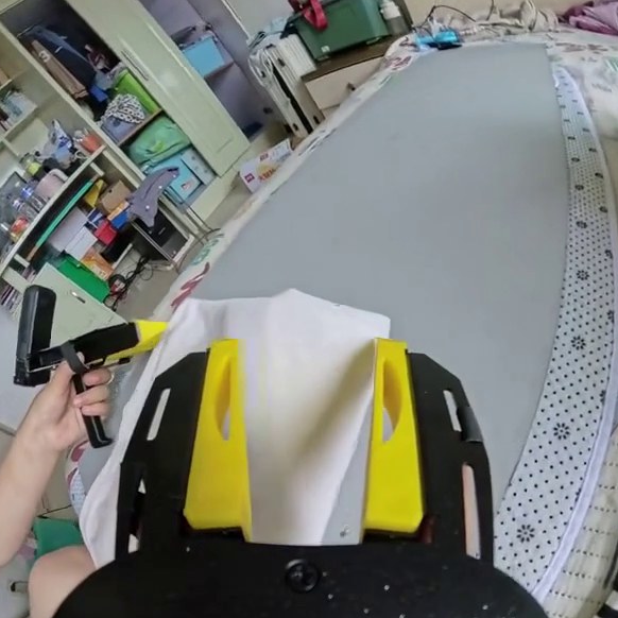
Report the depth value at pixel 120,182. Give it in metres.

2.02 metres

Which lies at a shorter distance from the camera: pixel 274,209 or pixel 530,558?

pixel 530,558

How far from pixel 139,195 is the garment at 295,381 in metres?

1.96 metres

The garment at 295,381 and pixel 72,347: which one is nearer to the camera?

the garment at 295,381

Checking: how far is pixel 352,516 from my camera right now in metres?

0.19 metres

What's the camera depth reading for pixel 139,195 in metres?

1.66 metres

How far does the camera sit from pixel 48,259 in metres?

1.84 metres

Report the point-to-point distance between pixel 274,209 and pixel 72,347. Give it in metres.

0.43 metres

